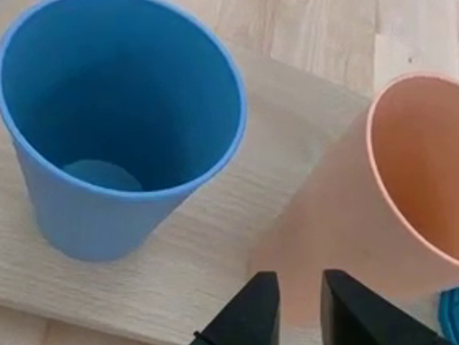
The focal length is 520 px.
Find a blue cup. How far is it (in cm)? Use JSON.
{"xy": [121, 92], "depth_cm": 22.4}
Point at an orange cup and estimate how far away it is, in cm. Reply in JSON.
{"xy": [396, 232], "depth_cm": 16.2}
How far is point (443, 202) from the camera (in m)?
0.23
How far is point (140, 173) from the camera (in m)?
0.27
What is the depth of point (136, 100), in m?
0.23
